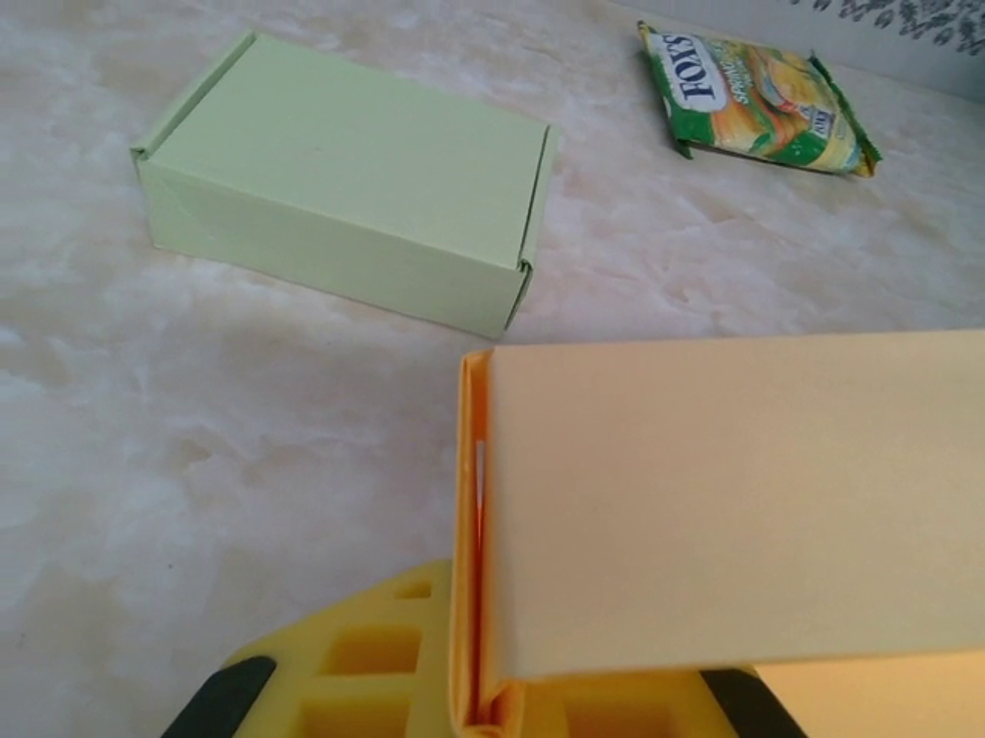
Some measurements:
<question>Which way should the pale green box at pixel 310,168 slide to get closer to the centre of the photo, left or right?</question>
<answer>right</answer>
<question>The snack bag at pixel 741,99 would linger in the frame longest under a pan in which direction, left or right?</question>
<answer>right</answer>
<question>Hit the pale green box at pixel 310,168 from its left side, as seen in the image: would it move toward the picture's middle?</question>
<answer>yes</answer>
